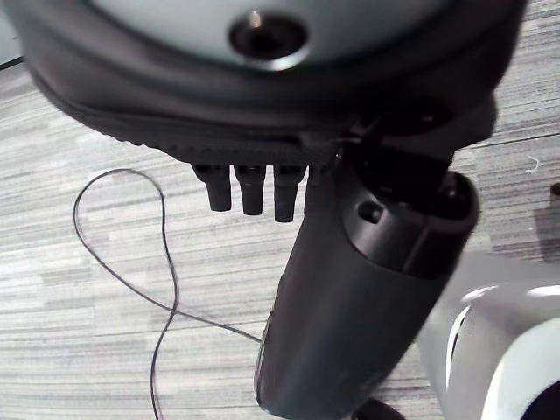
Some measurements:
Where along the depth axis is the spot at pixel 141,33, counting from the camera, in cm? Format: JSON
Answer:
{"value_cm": 5}
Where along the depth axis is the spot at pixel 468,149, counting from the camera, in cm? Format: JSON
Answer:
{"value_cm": 56}
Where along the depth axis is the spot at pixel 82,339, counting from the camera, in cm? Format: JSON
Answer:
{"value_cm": 69}
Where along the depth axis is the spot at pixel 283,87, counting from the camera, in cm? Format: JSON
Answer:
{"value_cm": 5}
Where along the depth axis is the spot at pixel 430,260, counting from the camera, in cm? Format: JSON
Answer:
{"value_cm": 7}
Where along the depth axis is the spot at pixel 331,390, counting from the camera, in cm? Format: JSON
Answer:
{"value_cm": 11}
